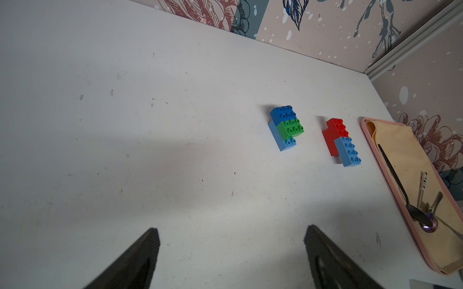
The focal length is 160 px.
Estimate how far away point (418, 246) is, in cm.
37.4
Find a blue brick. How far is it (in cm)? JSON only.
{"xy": [343, 142], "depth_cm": 37.2}
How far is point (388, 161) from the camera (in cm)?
45.9
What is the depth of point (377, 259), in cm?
31.9
